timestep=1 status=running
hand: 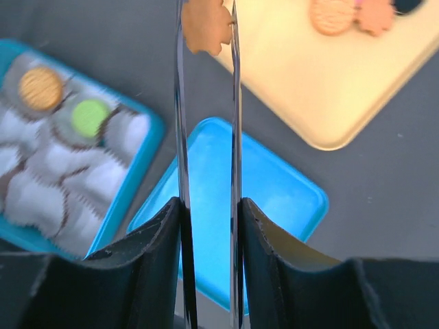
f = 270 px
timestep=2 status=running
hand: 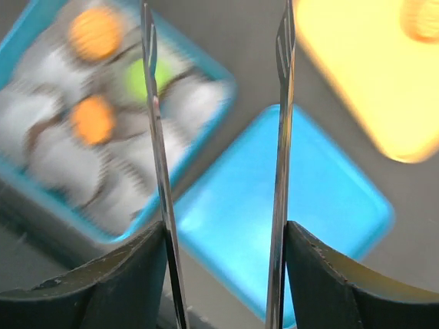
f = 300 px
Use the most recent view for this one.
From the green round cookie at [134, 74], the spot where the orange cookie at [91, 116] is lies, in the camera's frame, 4 centimeters to the left, 4 centimeters down and 1 centimeter back.
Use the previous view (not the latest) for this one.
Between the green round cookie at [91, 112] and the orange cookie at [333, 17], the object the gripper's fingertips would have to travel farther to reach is the orange cookie.
